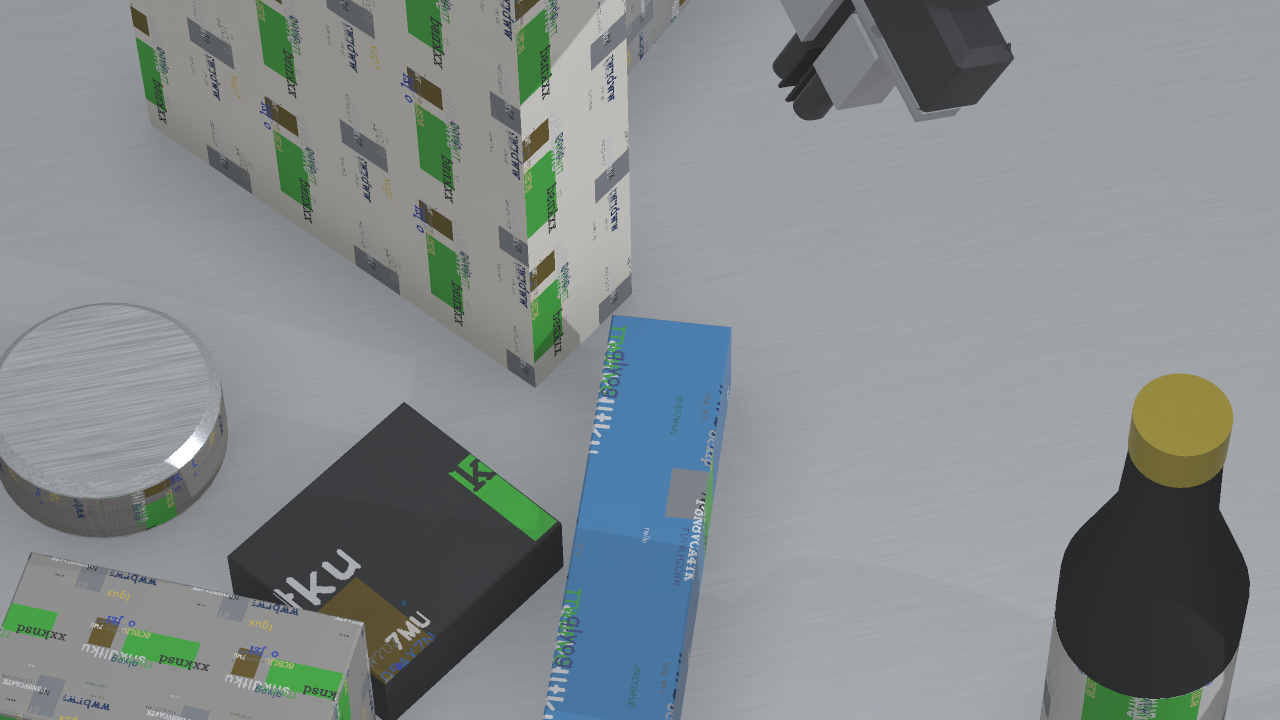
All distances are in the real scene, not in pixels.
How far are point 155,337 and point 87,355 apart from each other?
25mm

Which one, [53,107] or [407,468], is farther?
[53,107]

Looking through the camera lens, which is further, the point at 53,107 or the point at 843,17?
the point at 53,107

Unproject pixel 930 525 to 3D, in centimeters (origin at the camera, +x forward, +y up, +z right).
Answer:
(149.9, -5.9, 10.4)

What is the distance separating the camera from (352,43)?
1.45 meters

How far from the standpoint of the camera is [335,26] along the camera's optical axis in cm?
145.0

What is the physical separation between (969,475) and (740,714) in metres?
0.13

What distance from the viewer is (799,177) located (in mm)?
1590

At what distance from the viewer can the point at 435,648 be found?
1445 millimetres

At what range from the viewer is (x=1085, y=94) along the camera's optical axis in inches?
63.45

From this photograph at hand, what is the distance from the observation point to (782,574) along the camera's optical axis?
1487mm

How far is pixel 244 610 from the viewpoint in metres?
1.40

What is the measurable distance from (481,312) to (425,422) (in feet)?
0.18

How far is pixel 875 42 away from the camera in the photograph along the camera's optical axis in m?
1.45

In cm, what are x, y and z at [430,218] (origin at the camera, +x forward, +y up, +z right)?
(149.9, 5.1, -7.5)

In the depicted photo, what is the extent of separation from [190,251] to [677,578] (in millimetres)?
253

